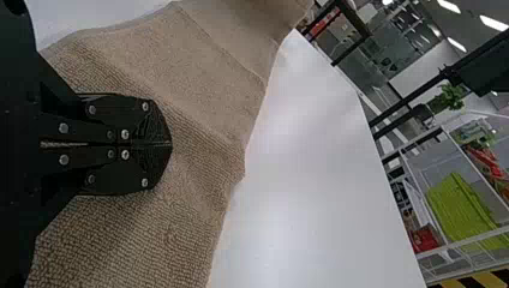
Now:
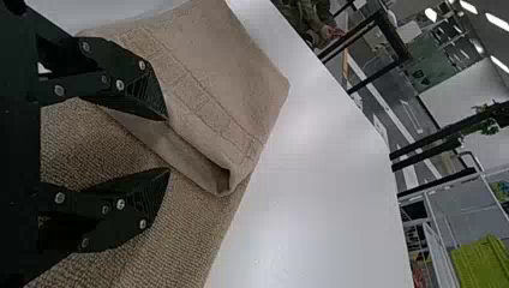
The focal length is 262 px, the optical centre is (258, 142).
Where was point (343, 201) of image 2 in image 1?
[326, 107]
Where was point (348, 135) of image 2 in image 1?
[325, 76]
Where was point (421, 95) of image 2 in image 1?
[391, 81]
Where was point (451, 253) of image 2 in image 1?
[428, 196]
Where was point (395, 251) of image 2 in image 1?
[368, 145]
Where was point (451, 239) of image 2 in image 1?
[427, 188]
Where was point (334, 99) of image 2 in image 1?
[311, 53]
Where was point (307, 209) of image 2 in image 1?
[303, 101]
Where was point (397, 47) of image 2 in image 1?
[359, 27]
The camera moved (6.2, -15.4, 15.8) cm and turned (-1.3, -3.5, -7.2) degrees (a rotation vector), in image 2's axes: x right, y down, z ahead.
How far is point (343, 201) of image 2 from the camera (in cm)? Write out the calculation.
Same point in image 1: (326, 107)
Lens distortion: small
Without the rotation = (326, 107) rotated by (1.3, 3.5, 7.2) degrees = (348, 110)
Parallax in y = 110 - 201 = -91 px
Pixels from centre = 110 - 142 = -32 px
Depth = (focal length * move down - pixels from centre * move ahead) / parallax = (262 * (-15.4) - (-32) * 15.8) / (-91) = (-4034.8 - (-505.6)) / (-91) = -3529.2 / (-91) = 38.8 cm
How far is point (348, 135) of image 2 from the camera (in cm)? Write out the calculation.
Same point in image 1: (325, 76)
Lens distortion: small
Without the rotation = (325, 76) rotated by (1.3, 3.5, 7.2) degrees = (351, 79)
Parallax in y = 79 - 135 = -56 px
Pixels from centre = 79 - 142 = -63 px
Depth = (focal length * move down - pixels from centre * move ahead) / parallax = (262 * (-15.4) - (-63) * 15.8) / (-56) = (-4034.8 - (-995.4)) / (-56) = -3039.4 / (-56) = 54.3 cm
